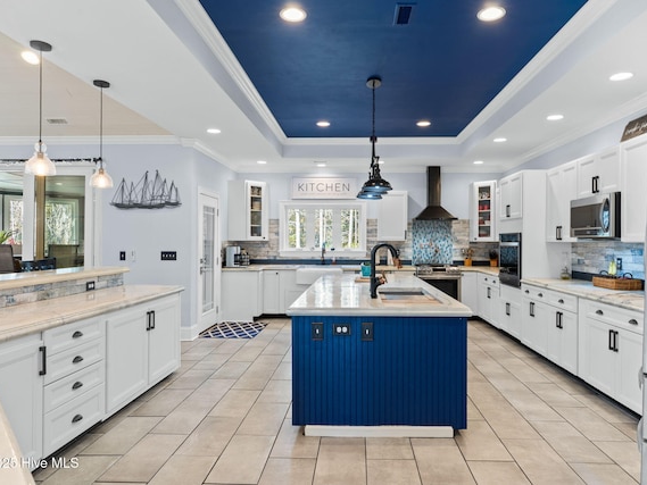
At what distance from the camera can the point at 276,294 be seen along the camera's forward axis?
7053 mm

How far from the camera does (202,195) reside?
5.94 metres

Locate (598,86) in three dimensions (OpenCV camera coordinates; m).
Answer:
(2.28, -1.29, 3.41)

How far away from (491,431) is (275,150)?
4503 millimetres

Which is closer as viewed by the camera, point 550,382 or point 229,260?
point 550,382

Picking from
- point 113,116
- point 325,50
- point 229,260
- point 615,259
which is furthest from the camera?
point 229,260

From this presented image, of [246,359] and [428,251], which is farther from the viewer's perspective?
[428,251]

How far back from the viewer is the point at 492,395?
354 cm

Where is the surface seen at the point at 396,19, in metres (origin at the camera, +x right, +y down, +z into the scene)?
(0.50, -1.51, 2.84)

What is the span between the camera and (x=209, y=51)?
3.26m

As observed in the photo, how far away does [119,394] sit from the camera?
315cm

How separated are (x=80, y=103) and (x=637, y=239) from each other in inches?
217

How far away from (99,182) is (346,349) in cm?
309

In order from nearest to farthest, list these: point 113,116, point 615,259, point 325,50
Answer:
1. point 325,50
2. point 615,259
3. point 113,116

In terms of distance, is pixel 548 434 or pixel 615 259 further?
pixel 615 259

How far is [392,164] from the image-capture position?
688 centimetres

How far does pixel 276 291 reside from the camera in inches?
277

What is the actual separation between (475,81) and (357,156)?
259 centimetres

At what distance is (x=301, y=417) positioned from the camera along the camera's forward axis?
2.84m

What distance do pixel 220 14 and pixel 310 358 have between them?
7.88 feet

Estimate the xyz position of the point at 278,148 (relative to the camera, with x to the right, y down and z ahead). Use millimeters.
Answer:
(-655, -1366, 6114)

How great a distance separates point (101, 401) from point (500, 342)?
454 centimetres

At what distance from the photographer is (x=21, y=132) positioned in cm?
578
